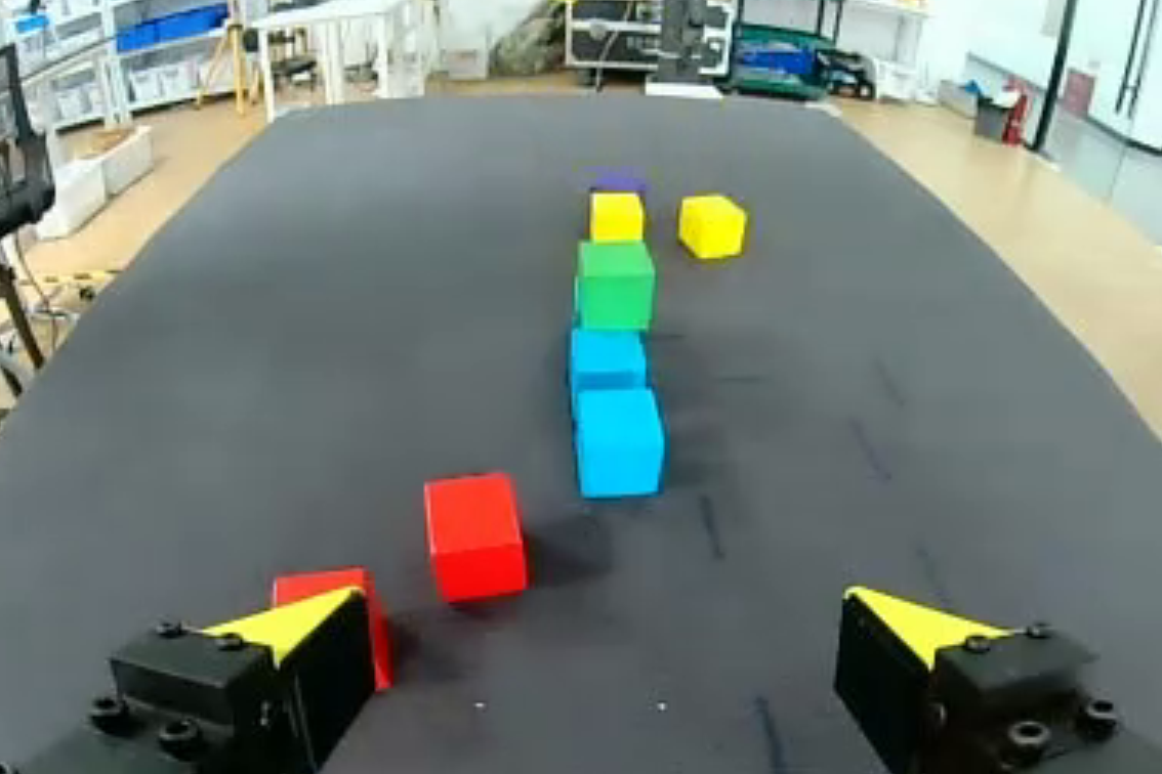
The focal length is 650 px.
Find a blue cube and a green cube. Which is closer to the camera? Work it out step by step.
Blue cube: pixel (619, 425), depth ≈ 24.2 cm
Green cube: pixel (613, 271), depth ≈ 27.3 cm
Comparison: 24.2 < 27.3
Closer to the camera: blue cube
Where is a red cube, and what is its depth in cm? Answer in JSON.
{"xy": [468, 514], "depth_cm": 20.3}
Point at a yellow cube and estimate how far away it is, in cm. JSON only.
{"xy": [708, 222], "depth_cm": 39.7}
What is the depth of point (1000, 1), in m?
3.684
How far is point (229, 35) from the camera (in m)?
3.057
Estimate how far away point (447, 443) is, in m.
0.268
